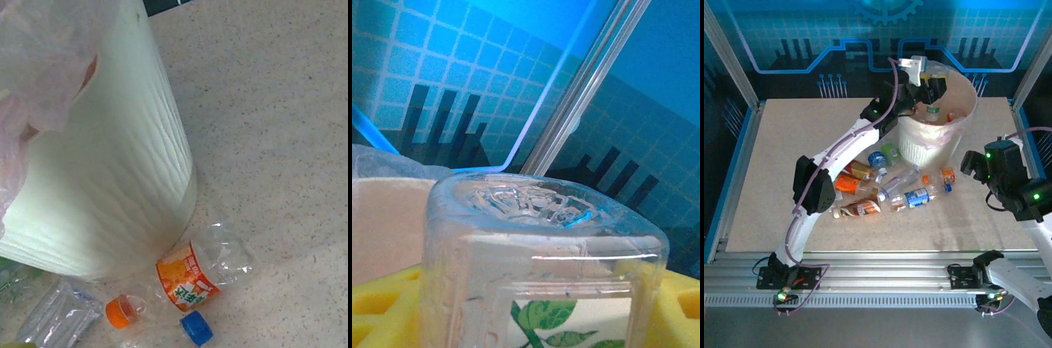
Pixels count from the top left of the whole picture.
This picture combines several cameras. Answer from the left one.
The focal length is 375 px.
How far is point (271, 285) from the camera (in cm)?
38.4
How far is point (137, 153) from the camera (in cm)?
26.9
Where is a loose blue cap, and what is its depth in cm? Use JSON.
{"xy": [195, 328], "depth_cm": 33.8}
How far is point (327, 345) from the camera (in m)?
0.352
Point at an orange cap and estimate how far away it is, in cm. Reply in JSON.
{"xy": [119, 311], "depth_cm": 37.0}
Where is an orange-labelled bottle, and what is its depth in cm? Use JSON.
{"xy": [198, 271], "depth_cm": 34.4}
